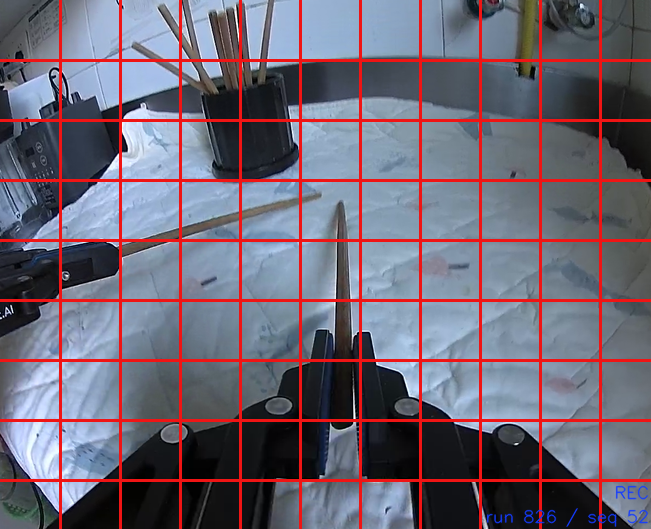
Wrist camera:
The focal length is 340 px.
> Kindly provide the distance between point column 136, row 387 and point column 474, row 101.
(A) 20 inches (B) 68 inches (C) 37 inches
A
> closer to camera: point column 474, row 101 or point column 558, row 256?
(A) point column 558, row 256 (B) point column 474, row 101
A
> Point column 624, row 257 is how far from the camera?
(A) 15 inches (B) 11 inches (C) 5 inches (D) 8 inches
D
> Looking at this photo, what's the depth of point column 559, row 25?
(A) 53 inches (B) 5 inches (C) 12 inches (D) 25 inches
C
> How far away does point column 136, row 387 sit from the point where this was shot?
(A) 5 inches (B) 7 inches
B
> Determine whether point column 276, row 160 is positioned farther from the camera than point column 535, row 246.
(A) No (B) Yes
B
